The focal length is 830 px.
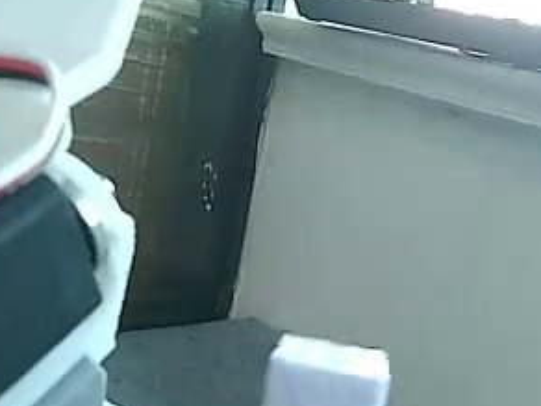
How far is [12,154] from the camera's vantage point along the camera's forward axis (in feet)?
0.364

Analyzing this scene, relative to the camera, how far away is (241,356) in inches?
27.45

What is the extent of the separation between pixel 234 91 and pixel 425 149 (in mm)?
206

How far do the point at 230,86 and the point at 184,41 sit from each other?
0.171 feet

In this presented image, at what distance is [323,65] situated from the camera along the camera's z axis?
646 millimetres

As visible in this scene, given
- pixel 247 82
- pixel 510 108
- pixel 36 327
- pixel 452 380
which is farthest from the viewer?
pixel 247 82

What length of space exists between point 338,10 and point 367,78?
0.051 m

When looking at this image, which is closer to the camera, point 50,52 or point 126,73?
point 50,52

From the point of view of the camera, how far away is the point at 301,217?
2.303 feet

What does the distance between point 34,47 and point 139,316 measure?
2.058 ft

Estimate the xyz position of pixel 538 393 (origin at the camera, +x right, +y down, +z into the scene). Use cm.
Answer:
(16.8, 11.9, 50.8)

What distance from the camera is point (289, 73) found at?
0.715 metres

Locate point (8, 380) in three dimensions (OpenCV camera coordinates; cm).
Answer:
(-3.7, 2.5, 11.8)

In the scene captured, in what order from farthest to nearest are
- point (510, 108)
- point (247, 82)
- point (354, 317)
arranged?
1. point (247, 82)
2. point (354, 317)
3. point (510, 108)

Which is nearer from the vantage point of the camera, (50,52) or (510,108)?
(50,52)

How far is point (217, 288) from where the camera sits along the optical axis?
2.532 feet

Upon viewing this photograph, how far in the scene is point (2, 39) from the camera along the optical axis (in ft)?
0.460

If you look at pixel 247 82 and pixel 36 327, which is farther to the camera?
pixel 247 82

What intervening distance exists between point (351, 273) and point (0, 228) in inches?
21.78

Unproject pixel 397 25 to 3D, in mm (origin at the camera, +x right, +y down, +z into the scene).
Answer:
(84, -116, 559)

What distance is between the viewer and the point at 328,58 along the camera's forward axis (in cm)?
63.9

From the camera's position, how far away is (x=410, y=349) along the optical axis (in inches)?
23.51

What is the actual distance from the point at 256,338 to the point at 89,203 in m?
0.623
